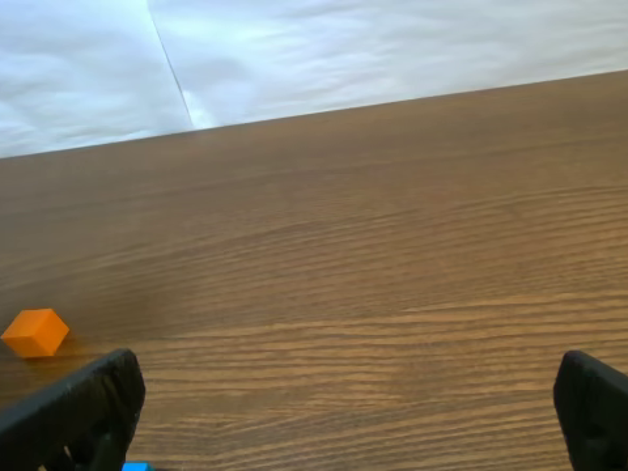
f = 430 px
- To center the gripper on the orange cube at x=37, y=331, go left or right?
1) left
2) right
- 1
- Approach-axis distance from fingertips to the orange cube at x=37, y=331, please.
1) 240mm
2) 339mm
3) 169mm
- 3
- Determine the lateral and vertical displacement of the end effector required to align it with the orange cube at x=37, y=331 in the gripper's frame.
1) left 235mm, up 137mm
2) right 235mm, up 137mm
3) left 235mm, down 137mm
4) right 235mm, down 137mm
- 3
